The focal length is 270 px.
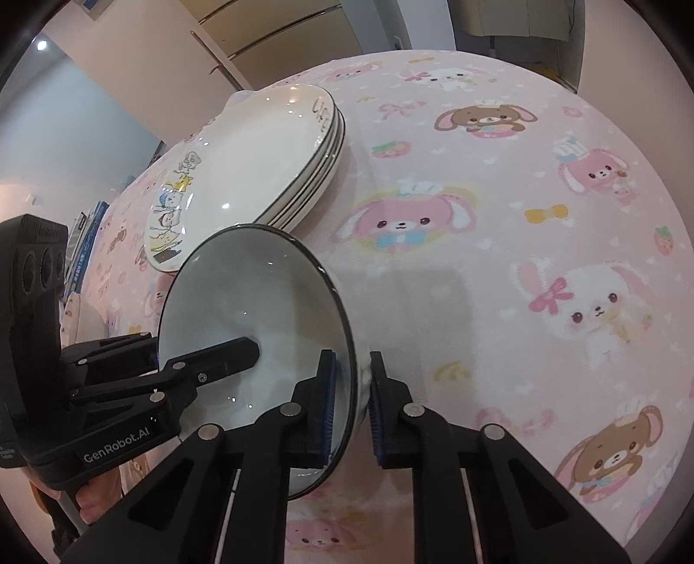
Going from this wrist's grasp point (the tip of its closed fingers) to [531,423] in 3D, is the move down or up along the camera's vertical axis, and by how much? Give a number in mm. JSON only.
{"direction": "down", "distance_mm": 31}

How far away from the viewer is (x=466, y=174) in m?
0.159

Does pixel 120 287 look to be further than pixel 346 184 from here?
Yes

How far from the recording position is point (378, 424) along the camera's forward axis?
74mm

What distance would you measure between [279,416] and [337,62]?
43.6 cm

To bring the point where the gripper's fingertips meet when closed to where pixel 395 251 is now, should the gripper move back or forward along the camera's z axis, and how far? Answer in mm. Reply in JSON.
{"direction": "forward", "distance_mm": 28}

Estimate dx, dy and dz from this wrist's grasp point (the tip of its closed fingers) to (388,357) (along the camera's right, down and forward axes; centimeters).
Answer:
(2.1, -0.1, 0.9)

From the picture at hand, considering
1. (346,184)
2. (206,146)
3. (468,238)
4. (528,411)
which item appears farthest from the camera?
(206,146)

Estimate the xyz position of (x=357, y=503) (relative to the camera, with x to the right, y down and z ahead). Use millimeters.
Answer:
(6, 119, 113)

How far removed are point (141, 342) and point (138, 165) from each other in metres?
3.585

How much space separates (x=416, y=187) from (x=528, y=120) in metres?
0.136

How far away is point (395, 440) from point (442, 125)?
22.3cm

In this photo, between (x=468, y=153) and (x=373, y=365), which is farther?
(x=468, y=153)

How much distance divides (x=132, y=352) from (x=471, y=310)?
19.8 cm

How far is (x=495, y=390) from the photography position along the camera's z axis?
0.112 metres

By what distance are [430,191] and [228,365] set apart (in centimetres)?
16.2

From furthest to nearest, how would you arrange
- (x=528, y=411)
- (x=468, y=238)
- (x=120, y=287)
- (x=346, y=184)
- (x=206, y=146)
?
(x=120, y=287) → (x=206, y=146) → (x=346, y=184) → (x=468, y=238) → (x=528, y=411)

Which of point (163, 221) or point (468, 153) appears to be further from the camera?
point (163, 221)

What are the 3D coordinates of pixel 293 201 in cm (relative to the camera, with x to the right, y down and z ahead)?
(-2.9, -5.0, 14.2)

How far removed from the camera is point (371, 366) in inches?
4.02

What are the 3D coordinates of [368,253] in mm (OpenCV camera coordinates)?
(14, -23, 163)

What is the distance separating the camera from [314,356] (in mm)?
133

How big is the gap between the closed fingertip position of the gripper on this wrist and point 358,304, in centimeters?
3.8

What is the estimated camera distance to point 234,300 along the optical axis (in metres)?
0.137

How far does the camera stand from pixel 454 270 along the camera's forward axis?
0.141 metres

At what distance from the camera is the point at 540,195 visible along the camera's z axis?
134 millimetres

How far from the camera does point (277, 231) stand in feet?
0.329
